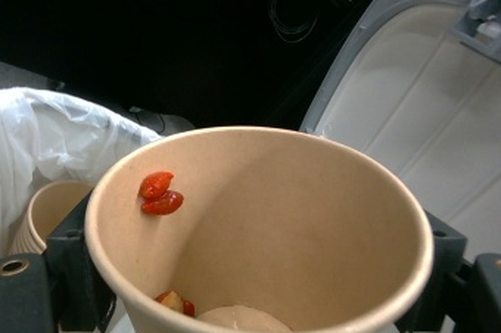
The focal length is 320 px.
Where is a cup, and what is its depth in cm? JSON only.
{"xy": [293, 240], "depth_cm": 12.0}
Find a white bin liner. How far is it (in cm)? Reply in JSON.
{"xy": [11, 140], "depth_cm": 19.3}
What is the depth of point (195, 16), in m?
1.230
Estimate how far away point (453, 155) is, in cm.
13.3
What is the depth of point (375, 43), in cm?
19.1
